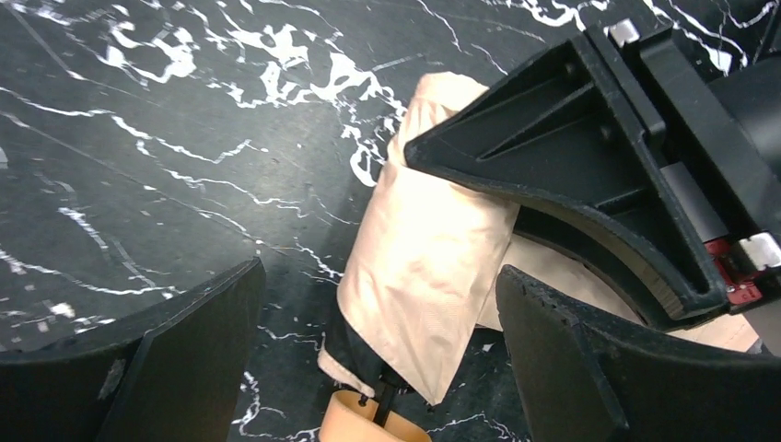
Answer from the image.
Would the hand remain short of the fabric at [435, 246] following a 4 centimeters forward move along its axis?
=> no
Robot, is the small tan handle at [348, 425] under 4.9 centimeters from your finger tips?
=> no
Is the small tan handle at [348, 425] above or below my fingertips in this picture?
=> below
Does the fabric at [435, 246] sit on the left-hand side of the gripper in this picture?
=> no
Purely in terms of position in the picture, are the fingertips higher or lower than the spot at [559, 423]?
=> higher
